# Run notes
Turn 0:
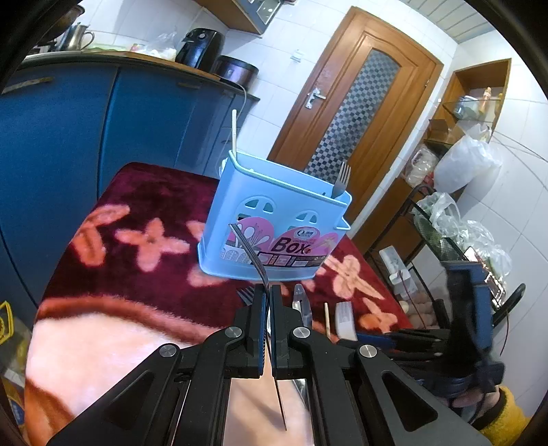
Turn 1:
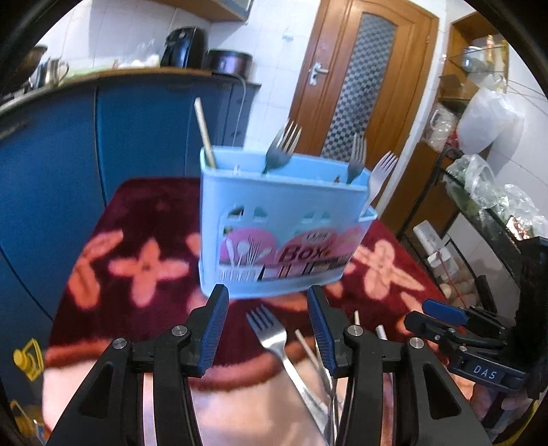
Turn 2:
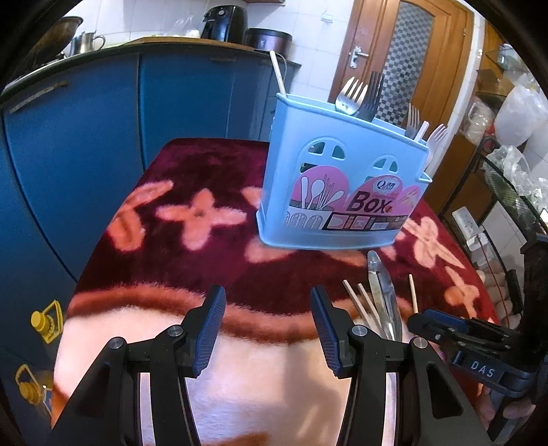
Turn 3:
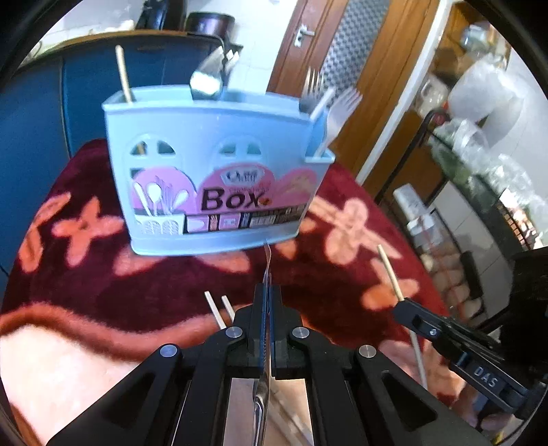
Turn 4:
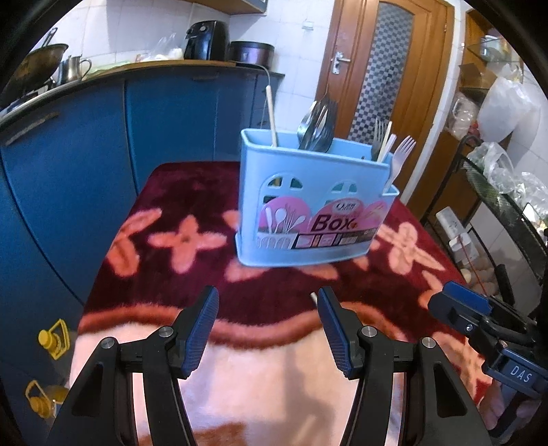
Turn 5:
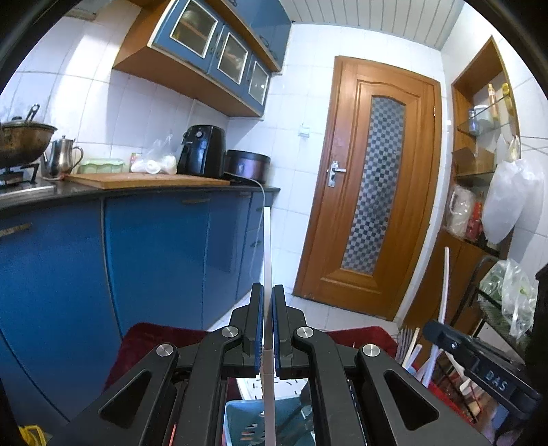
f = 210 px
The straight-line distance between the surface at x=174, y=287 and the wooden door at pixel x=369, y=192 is 128.4 cm.
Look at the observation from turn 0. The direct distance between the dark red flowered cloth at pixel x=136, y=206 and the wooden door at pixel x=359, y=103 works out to 157.1 cm.
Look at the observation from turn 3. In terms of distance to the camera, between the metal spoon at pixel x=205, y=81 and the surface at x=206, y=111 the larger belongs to the metal spoon at pixel x=205, y=81.
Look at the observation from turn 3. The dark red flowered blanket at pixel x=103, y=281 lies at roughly 14.3 cm from the camera.
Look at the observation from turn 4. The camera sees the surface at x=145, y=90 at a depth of 43.1 cm.
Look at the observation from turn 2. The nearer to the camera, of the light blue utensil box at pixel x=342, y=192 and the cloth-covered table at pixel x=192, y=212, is the light blue utensil box.
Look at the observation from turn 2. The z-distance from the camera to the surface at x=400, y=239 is 26.9 cm.
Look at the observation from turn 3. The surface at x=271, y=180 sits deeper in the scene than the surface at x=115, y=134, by 6.9 cm.
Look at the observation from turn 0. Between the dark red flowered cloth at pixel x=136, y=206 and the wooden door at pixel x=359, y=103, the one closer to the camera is the dark red flowered cloth.
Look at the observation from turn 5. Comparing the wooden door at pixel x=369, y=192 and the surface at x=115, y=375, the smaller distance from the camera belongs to the surface at x=115, y=375.
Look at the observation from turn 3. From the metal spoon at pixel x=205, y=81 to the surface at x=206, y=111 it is 6.3 cm.
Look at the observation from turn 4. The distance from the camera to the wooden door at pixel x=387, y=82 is 98.9 cm.
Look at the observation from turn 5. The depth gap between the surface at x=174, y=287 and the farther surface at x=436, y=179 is 37.9 cm.
